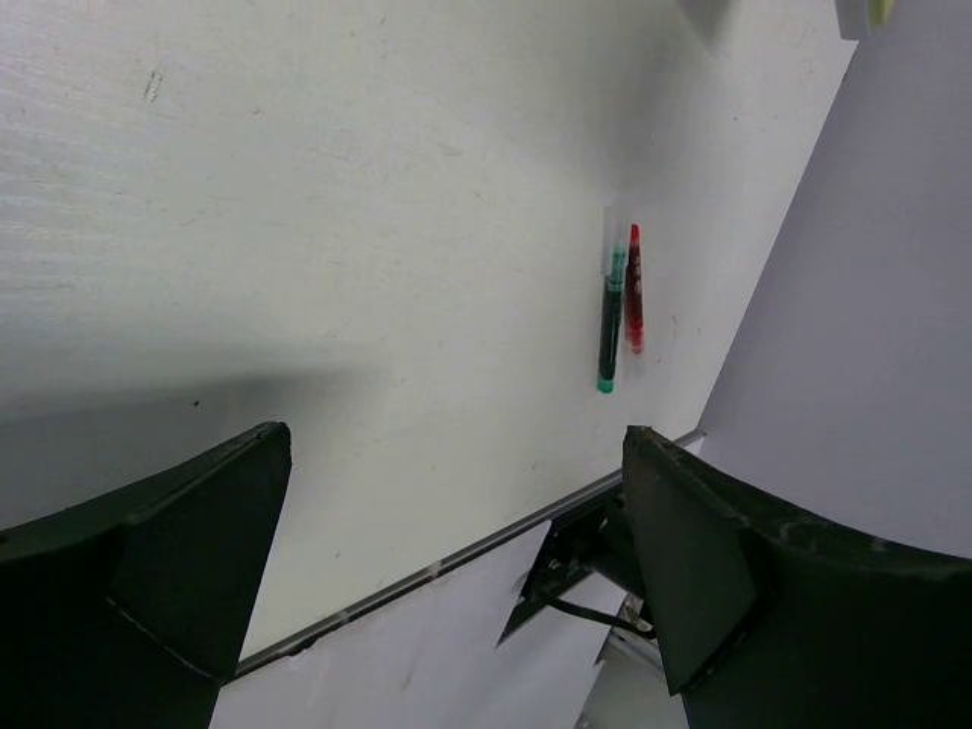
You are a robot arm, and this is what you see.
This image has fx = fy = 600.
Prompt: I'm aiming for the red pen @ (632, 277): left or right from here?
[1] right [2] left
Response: 1

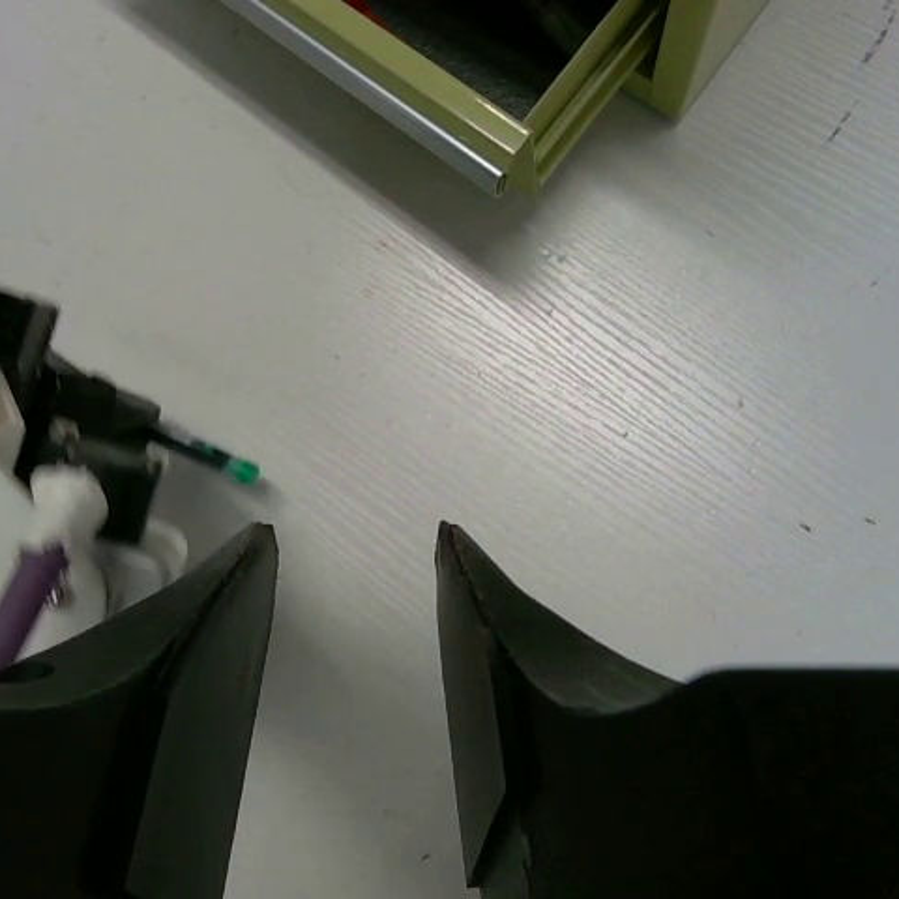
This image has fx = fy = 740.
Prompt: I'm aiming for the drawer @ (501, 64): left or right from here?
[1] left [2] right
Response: 2

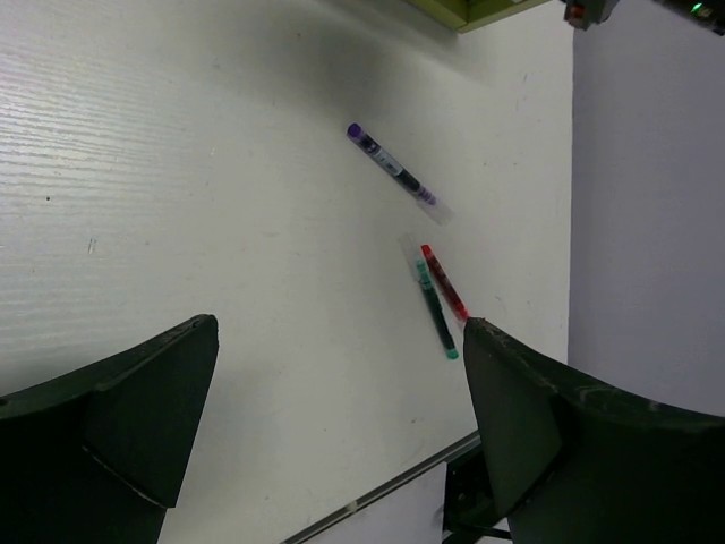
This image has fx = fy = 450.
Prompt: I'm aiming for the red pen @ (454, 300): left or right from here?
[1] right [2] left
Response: 1

